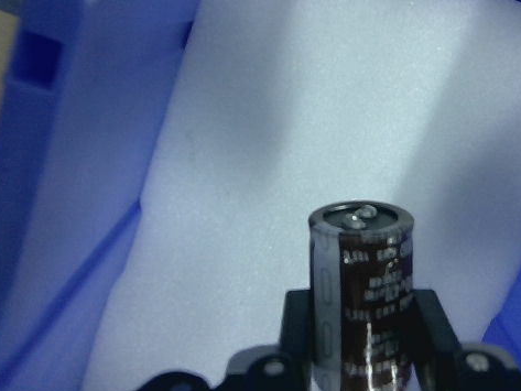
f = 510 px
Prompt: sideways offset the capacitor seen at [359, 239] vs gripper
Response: Left 0.2cm.

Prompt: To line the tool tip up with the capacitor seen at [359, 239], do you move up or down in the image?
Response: Up.

